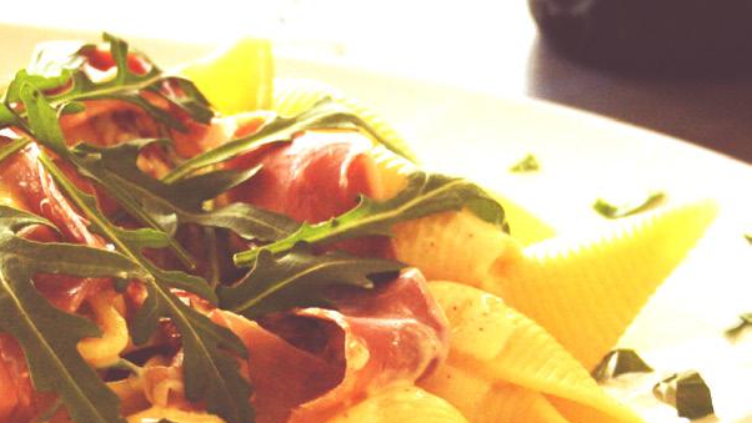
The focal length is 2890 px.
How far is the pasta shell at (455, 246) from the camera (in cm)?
67.4
